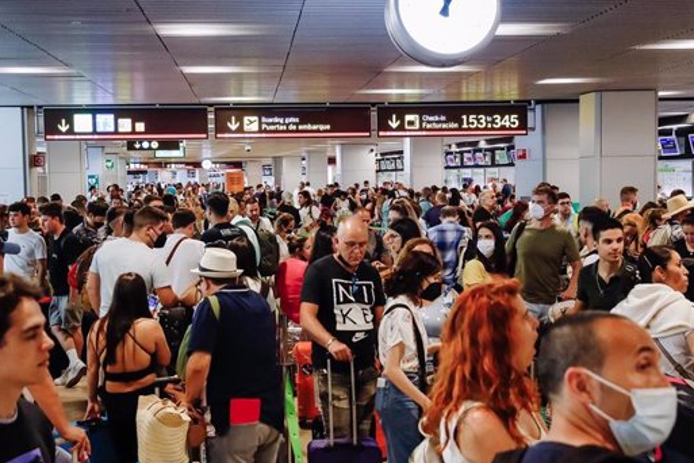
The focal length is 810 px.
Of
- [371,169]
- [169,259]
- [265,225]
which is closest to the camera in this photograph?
[169,259]

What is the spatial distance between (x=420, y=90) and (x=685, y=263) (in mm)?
8437

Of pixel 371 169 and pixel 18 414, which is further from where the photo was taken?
pixel 371 169

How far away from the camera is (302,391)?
287 inches

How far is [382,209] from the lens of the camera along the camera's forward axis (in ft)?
51.7

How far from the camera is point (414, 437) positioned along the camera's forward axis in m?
4.25

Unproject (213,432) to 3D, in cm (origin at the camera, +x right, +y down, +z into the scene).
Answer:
(-76, 114, 457)

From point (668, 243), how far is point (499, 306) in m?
6.55

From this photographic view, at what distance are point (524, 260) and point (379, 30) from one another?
121 inches

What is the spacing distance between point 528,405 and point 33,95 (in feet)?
44.7

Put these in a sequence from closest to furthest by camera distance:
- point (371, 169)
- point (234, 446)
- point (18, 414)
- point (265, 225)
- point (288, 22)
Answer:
point (18, 414), point (234, 446), point (288, 22), point (265, 225), point (371, 169)

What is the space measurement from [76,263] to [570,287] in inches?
193

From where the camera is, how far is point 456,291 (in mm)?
8304

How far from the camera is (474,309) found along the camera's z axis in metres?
2.97

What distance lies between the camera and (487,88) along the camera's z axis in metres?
14.8

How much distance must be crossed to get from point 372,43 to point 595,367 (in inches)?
323

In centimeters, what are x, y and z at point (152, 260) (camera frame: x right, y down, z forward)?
(-154, 23, 638)

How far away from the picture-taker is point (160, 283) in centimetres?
643

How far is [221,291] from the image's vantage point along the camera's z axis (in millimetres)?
4628

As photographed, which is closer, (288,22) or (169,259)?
(169,259)

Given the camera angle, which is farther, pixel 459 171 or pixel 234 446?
pixel 459 171

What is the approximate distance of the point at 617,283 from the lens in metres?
5.69

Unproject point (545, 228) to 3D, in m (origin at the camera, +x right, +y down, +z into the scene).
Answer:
(1.87, -0.03, 7.66)
